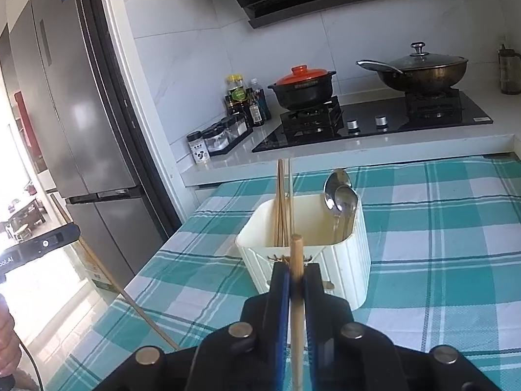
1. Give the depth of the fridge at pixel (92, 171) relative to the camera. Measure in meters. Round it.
1.09 m
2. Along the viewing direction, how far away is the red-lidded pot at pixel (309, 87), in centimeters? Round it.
97 cm
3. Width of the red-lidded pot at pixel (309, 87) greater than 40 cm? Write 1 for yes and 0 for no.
0
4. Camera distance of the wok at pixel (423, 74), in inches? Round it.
30 in
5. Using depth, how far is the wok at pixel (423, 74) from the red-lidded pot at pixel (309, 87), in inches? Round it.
15 in
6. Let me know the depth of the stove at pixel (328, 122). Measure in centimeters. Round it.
100 cm
